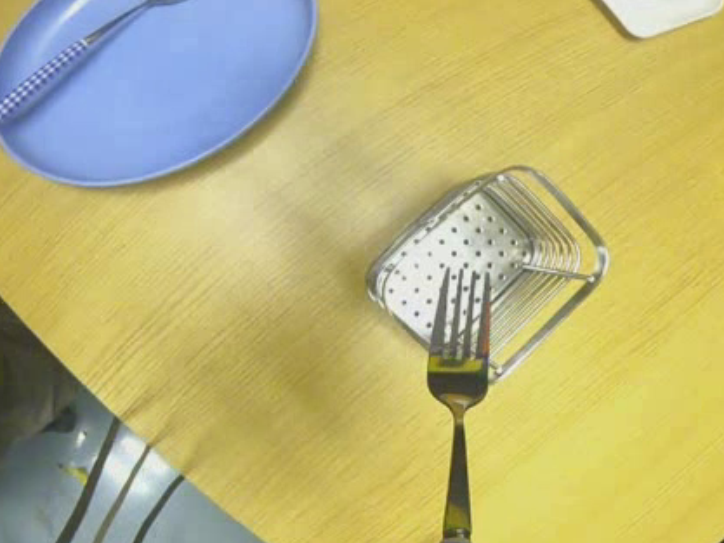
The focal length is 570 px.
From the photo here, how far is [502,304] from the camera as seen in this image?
1.168 feet

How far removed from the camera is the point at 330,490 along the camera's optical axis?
0.351 meters

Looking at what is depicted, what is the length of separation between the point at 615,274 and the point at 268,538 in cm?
32.0

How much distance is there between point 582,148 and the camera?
1.191 feet

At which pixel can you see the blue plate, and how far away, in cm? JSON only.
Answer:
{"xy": [205, 106], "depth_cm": 32.9}

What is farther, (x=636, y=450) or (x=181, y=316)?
(x=636, y=450)

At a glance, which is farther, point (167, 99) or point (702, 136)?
point (702, 136)

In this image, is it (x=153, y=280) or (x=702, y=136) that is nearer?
(x=153, y=280)

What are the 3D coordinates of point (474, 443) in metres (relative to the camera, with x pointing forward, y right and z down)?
(0.363, 0.076, 0.133)

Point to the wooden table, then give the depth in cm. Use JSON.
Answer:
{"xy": [379, 347], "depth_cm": 35.4}

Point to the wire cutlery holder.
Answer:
(488, 261)

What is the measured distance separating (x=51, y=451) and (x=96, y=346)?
883mm

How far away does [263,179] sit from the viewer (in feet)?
1.123

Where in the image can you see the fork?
[457,469]

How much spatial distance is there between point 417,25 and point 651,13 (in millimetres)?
179

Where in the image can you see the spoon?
(101, 37)

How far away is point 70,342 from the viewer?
0.329 m

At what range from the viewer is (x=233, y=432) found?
342mm

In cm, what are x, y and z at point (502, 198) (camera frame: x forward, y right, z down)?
(34.8, 8.4, -5.5)

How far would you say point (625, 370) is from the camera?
14.73 inches

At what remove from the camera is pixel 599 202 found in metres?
0.366

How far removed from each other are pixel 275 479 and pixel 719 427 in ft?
1.177
